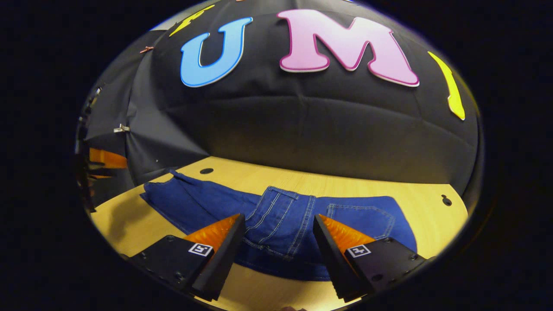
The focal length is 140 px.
Question: How much farther into the scene does pixel (336, 177) lie than the back pocket near (360, 218)? A rough figure will do. (Use None if it's out of view.)
Answer: Approximately 8 inches.

Question: What's the depth to the jeans near (276, 218)? A rough figure will do. (Use None if it's out of view.)
Answer: Roughly 8 inches from the viewpoint.

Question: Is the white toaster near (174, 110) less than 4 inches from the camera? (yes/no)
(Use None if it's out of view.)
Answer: None

Question: Where in the image do you see the wooden counter, and how far from the camera (in inches)? (Use None if it's out of view.)
Answer: (363, 183), 14 inches

